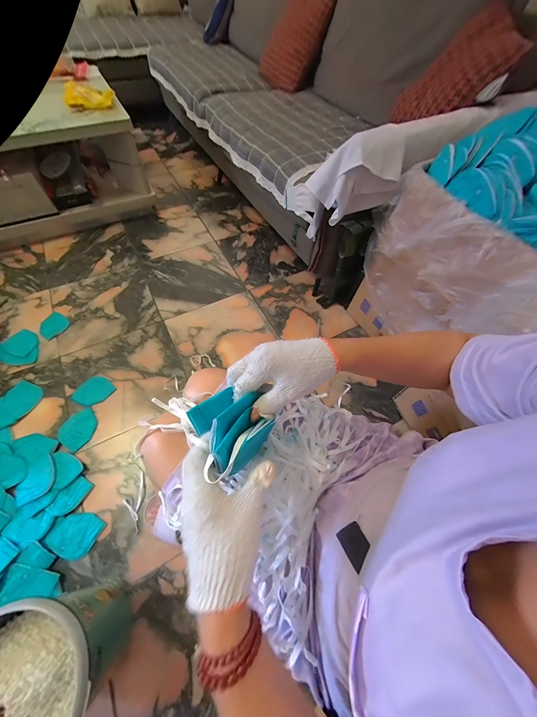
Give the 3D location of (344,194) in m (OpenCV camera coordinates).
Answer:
(0.206, -0.443, 0.677)

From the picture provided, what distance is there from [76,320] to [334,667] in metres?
1.271

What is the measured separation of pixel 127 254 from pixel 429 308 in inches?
52.86

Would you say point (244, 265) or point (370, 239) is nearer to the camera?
point (370, 239)

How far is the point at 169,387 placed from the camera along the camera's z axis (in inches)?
36.15

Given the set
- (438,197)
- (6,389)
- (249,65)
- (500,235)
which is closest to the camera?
(500,235)

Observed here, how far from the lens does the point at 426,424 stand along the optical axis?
2.562ft

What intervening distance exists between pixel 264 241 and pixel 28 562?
4.839ft

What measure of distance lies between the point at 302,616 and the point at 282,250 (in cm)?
132.6

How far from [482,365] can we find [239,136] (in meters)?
1.277

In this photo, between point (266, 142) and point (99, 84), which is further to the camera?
point (99, 84)

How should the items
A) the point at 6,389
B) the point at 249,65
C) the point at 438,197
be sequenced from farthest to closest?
the point at 249,65 > the point at 6,389 > the point at 438,197

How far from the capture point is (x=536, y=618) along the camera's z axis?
14.9 cm

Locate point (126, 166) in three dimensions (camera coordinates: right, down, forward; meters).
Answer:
(-0.679, -0.920, 1.199)

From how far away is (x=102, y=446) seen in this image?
809mm

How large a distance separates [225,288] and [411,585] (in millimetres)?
1135

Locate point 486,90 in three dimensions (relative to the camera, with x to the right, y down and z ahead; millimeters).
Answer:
(625, -768, 718)

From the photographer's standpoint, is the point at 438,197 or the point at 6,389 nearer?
the point at 438,197

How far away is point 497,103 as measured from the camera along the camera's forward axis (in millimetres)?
749

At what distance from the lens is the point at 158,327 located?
1.045 m

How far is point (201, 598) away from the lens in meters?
0.210

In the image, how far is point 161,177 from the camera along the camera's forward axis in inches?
62.43

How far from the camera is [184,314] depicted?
1.076 m
